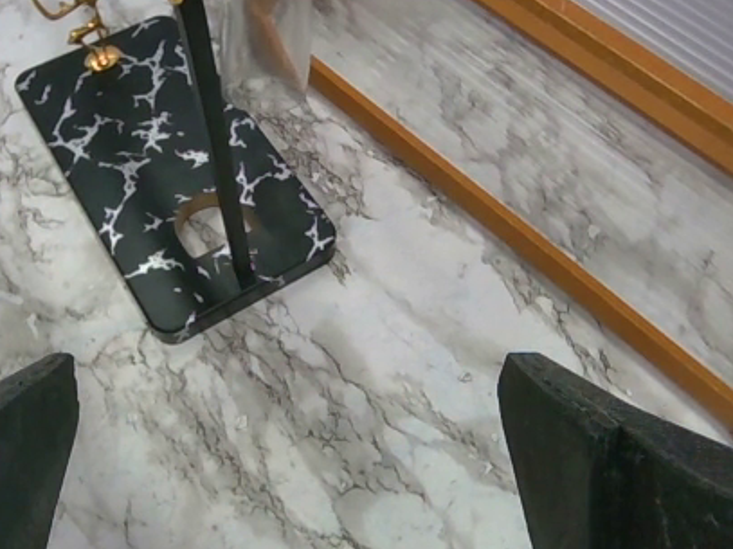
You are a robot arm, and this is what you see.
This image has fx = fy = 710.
Comparing the spot at pixel x=359, y=382 with the spot at pixel x=449, y=27, the nearer to the camera is the spot at pixel x=359, y=382.
The distance from the camera to the spot at pixel x=157, y=389 is 441 mm.
The real-world distance between the spot at pixel x=60, y=171 and the spot at pixel x=146, y=281 is approximately 133 mm.
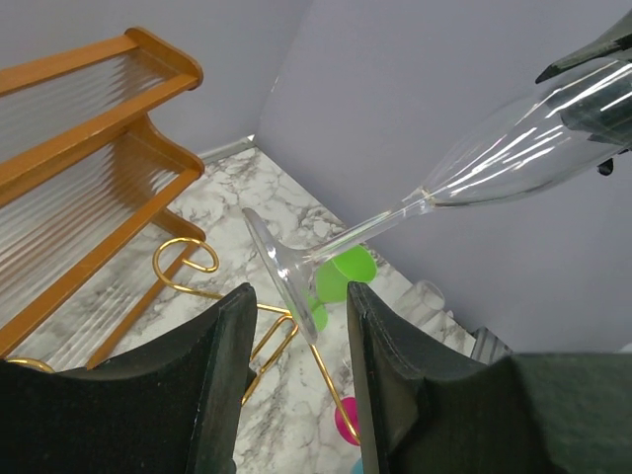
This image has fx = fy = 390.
Comparing the spot at pixel x=352, y=398 with the spot at pixel x=322, y=160, the nearer to the camera is the spot at pixel x=352, y=398.
The distance from the camera to the spot at pixel x=166, y=27 is 565 mm.
The real-world distance between the spot at pixel x=352, y=398 and the spot at pixel x=456, y=94 is approximately 596 mm.
